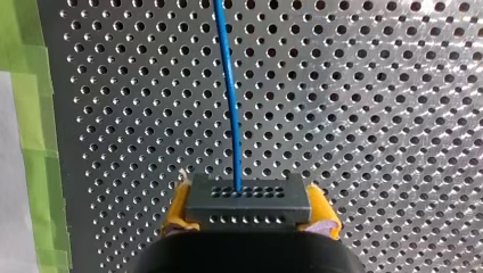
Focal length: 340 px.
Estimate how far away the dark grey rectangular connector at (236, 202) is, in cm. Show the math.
Real size ≈ 4.0 cm
Opposite edges: (187, 202), (309, 202)
Size in pixels = 309 − 187 = 122 px
Depth = focal length × real size ÷ size in pixels = 340 × 4.0 ÷ 122 = 11.1 cm
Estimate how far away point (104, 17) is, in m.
0.31
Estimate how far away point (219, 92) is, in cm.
32.8
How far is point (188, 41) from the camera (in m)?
0.31
